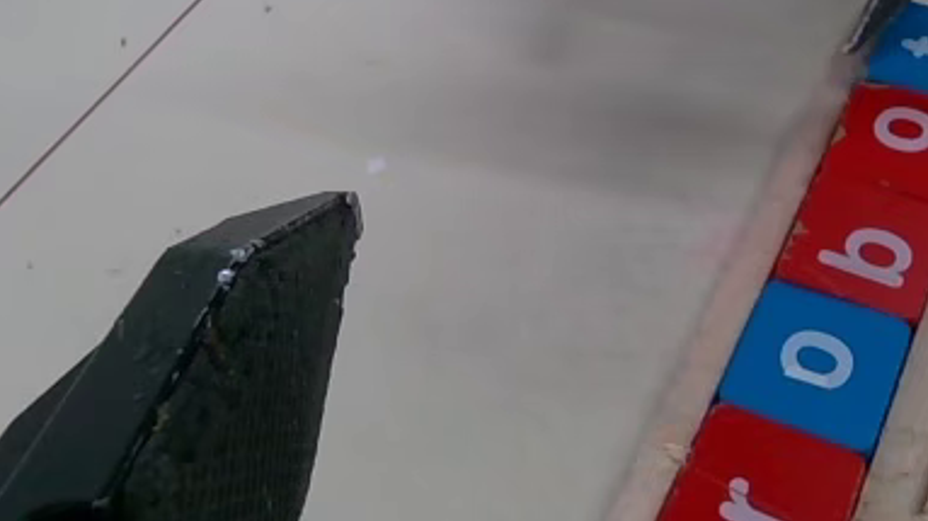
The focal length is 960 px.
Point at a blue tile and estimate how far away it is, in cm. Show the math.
Position in the image: (817, 364)
Edge pixels: (742, 335), (892, 391)
Span in the image = √((892 − 742)² + (391 − 335)²) = 160 px
Actual span ≈ 3.0 cm
Distance from the camera = focal length × actual span ÷ span in the image = 960 × 3.0 ÷ 160 = 18.0 cm
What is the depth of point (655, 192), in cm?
22.1
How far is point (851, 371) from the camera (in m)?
0.18
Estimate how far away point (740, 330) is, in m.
0.20
